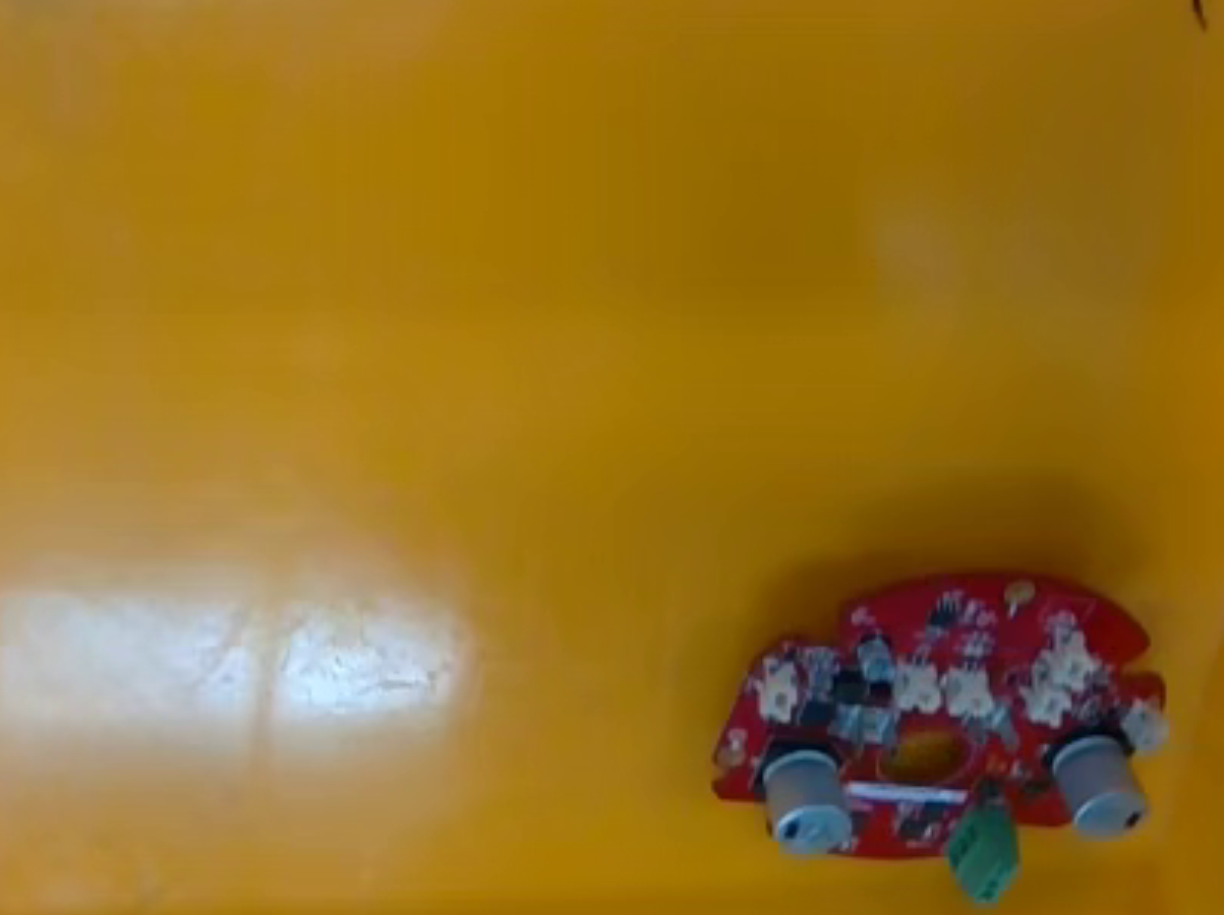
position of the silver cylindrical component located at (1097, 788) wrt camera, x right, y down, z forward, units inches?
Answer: (4.1, 3.0, 9.8)
